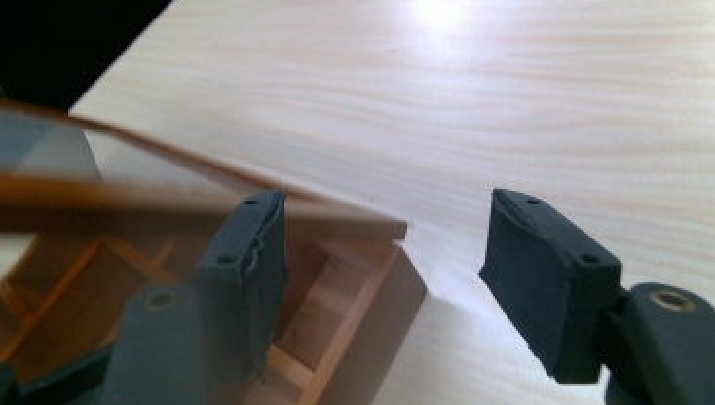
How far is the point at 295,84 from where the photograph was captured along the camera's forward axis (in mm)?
371

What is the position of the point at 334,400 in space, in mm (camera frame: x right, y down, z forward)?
(-10, 83, 179)

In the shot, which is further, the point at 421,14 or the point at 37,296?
the point at 421,14

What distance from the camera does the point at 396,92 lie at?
317mm

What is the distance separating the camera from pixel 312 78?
0.367 metres

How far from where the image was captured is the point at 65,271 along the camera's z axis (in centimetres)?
30.2

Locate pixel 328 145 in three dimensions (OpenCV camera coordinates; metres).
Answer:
(-0.022, -0.043, 0.314)

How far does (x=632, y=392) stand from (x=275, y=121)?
0.323 meters

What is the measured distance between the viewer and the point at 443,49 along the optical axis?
32.4 cm

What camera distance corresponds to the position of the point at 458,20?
336 millimetres

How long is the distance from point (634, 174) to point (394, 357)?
0.153 meters

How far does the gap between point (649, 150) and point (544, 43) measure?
10.9 cm

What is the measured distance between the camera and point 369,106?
1.052 feet

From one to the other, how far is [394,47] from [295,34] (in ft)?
0.415

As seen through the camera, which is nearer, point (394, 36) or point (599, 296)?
point (599, 296)

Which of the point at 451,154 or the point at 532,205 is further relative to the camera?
the point at 451,154

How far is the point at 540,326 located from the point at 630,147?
7.49 inches

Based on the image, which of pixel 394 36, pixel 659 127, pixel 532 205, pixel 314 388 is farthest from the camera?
pixel 394 36

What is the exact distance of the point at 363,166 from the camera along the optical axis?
0.289 meters

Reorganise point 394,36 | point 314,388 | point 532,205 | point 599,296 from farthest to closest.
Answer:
1. point 394,36
2. point 314,388
3. point 532,205
4. point 599,296

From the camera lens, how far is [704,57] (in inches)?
9.38

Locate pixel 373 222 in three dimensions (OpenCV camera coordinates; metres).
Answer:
(0.007, 0.009, 0.185)

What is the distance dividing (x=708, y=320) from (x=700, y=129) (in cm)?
20.5
